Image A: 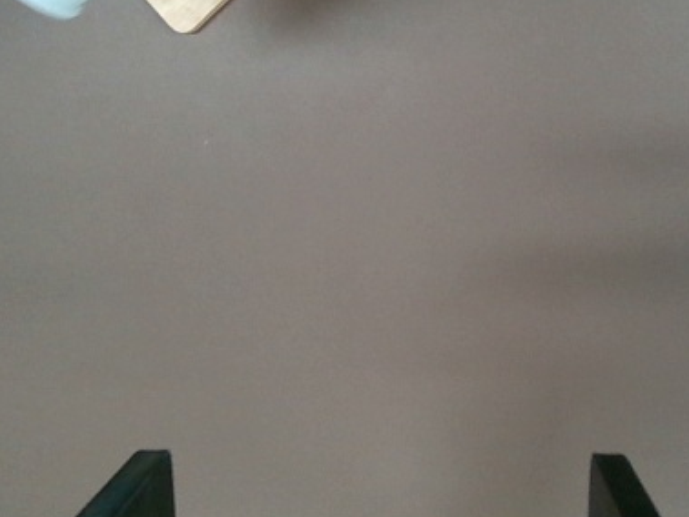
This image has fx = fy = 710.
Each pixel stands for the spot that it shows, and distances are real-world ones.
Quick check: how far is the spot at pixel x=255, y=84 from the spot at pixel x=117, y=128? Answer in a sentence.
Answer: Measured in 3D, the distance from the spot at pixel x=255, y=84 to the spot at pixel x=117, y=128 is 12.9 cm.
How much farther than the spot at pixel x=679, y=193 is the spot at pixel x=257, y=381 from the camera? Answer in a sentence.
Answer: Along the optical axis, the spot at pixel x=257, y=381 lies beyond the spot at pixel x=679, y=193 by 10.5 cm.
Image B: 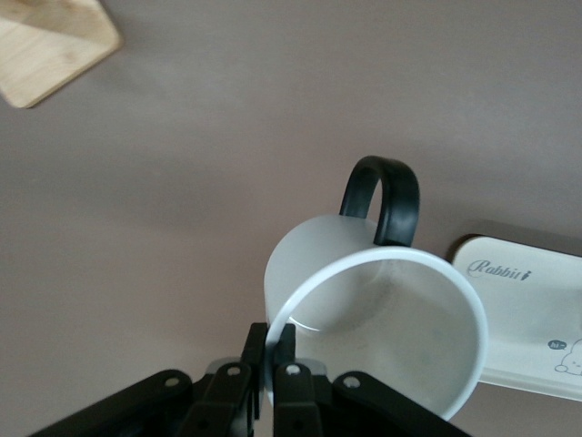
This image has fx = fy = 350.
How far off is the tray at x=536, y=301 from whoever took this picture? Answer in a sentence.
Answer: In camera coordinates, the tray at x=536, y=301 has a depth of 49.3 cm.
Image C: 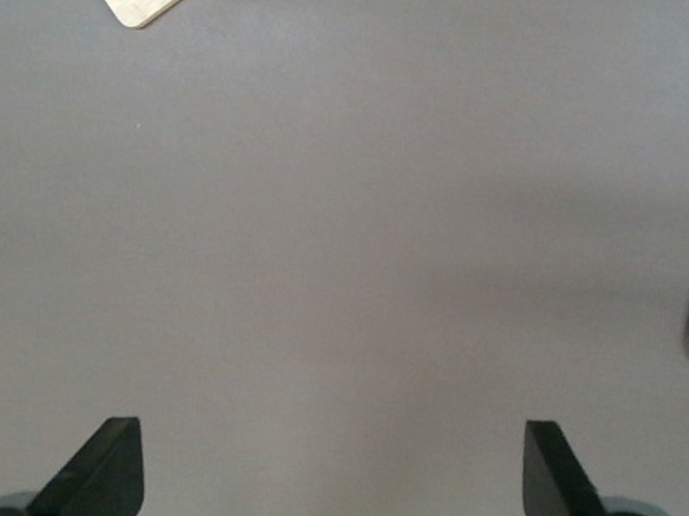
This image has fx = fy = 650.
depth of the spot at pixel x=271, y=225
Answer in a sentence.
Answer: Seen from the camera, the spot at pixel x=271, y=225 lies at a depth of 63.9 cm.
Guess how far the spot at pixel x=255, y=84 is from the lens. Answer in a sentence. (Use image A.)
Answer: The spot at pixel x=255, y=84 lies at roughly 60.2 cm from the camera.
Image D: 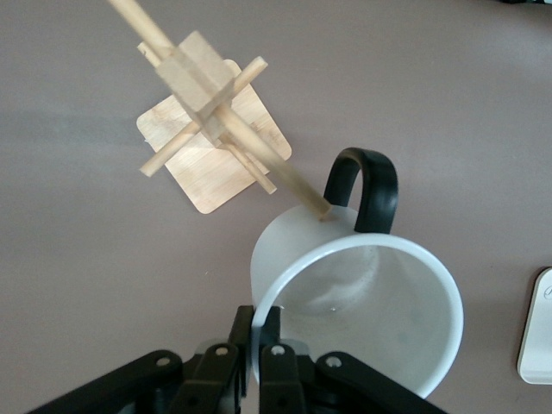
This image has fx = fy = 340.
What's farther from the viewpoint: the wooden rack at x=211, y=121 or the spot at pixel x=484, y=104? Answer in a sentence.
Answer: Between the spot at pixel x=484, y=104 and the wooden rack at x=211, y=121, the one that lies farther from the camera is the spot at pixel x=484, y=104.
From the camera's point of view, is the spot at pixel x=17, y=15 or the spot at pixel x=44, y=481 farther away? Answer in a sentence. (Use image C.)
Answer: As for the spot at pixel x=44, y=481 and the spot at pixel x=17, y=15, the farther away is the spot at pixel x=44, y=481.
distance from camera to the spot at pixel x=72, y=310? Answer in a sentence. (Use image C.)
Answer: The spot at pixel x=72, y=310 appears at a camera distance of 67.6 cm.
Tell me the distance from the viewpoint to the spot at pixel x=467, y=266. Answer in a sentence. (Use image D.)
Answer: The distance from the camera to the spot at pixel x=467, y=266 is 56.8 cm.
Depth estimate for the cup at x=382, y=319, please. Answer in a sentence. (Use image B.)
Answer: Looking through the camera, the cup at x=382, y=319 is about 21.4 cm away.
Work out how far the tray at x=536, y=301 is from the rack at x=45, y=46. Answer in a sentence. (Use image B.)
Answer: A string stretched from the tray at x=536, y=301 to the rack at x=45, y=46 would measure 70.9 cm.
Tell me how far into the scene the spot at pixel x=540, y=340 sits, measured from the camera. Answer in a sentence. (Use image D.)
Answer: Relative to the camera, the spot at pixel x=540, y=340 sits at a depth of 60.8 cm.
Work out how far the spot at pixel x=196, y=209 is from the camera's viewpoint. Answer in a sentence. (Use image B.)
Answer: Looking through the camera, the spot at pixel x=196, y=209 is about 46.8 cm away.
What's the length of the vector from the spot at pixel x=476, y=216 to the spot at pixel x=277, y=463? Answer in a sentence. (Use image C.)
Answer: The spot at pixel x=277, y=463 lies at a distance from the spot at pixel x=476, y=216 of about 33.3 cm.
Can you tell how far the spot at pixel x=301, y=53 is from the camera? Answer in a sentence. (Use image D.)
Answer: The spot at pixel x=301, y=53 appears at a camera distance of 47.9 cm.
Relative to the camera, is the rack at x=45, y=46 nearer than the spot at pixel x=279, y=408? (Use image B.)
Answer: nope
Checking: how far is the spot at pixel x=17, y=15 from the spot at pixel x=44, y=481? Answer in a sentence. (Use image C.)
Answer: The estimated distance from the spot at pixel x=44, y=481 to the spot at pixel x=17, y=15 is 48.5 cm.
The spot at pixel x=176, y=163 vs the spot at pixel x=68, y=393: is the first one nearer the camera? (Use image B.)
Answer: yep
